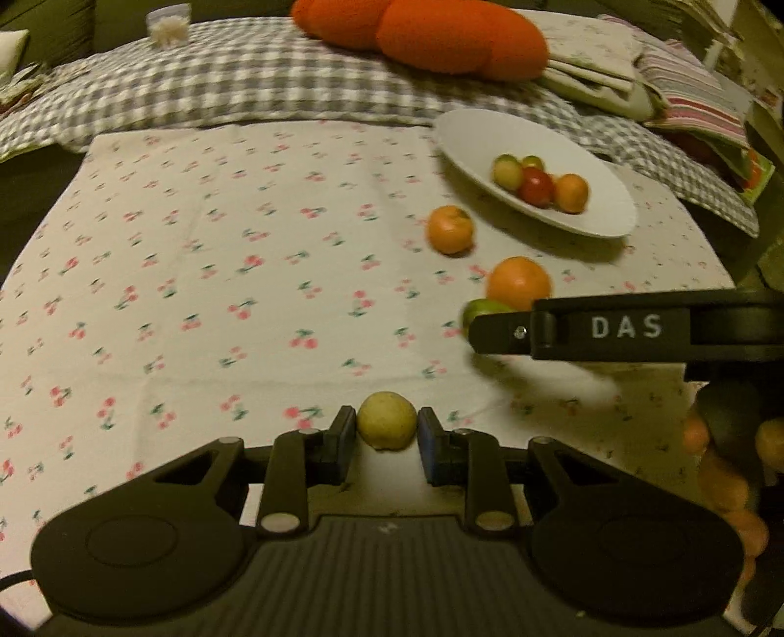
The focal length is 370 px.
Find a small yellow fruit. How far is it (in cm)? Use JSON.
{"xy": [386, 420], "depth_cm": 15.0}
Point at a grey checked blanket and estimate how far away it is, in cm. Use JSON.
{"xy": [244, 93], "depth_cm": 30.6}
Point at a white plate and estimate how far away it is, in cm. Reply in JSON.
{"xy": [470, 142], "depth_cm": 31.7}
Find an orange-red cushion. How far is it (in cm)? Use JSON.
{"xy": [431, 35], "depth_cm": 29.1}
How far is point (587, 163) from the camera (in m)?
0.333
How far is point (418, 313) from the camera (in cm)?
21.5
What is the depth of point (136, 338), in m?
0.176
